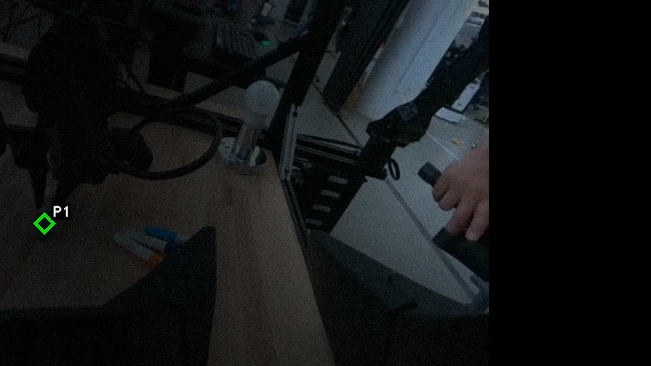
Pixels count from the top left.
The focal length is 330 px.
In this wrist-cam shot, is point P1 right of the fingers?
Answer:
No.
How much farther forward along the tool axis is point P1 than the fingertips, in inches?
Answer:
8.2
